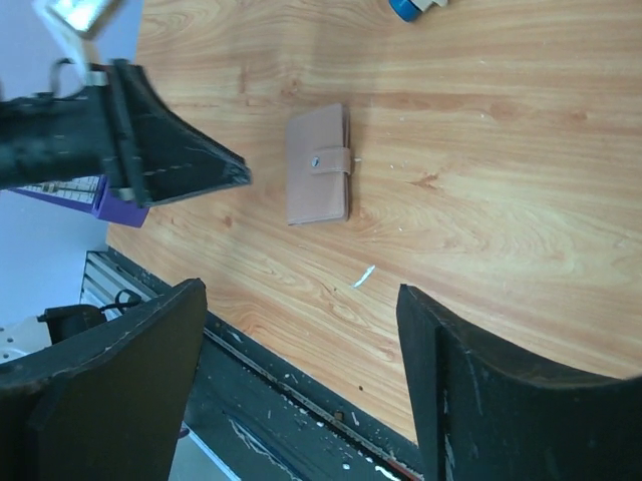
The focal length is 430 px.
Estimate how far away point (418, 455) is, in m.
0.34
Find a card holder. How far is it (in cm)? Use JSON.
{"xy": [316, 129], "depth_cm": 40.2}
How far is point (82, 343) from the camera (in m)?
0.09
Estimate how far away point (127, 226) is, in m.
0.70
